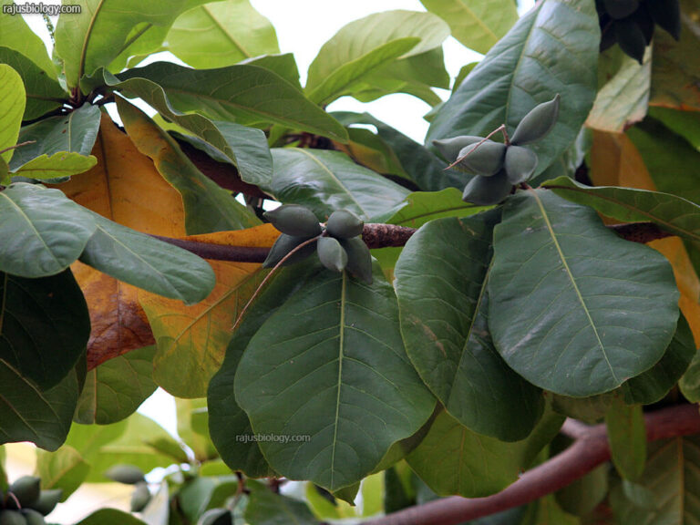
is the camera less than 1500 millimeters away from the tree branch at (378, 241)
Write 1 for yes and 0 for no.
1
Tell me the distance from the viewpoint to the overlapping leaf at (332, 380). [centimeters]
approximately 88.9 centimeters
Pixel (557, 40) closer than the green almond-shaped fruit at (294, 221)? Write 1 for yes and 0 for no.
0
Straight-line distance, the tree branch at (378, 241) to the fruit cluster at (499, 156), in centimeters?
approximately 13.3 centimeters
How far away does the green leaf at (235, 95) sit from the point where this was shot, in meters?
approximately 1.092 meters
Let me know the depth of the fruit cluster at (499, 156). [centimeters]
approximately 95.1 centimeters
